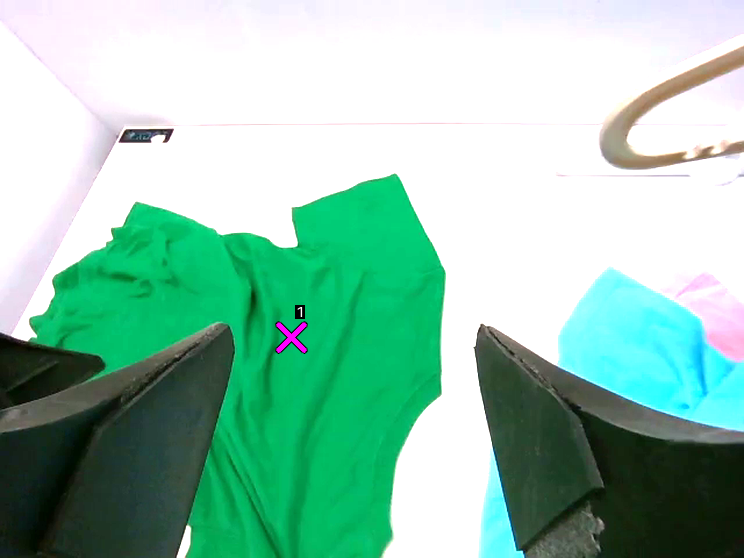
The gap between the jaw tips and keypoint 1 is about 42.7 centimetres.
